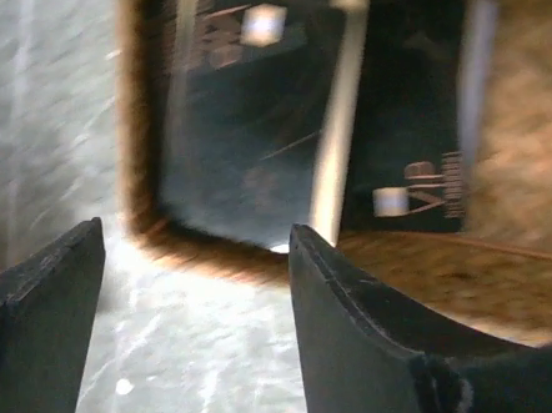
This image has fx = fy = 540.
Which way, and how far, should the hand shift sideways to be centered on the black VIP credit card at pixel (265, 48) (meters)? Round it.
Should be 0.02 meters right.
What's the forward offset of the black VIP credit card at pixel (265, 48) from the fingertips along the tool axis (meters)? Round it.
Roughly 0.06 meters.
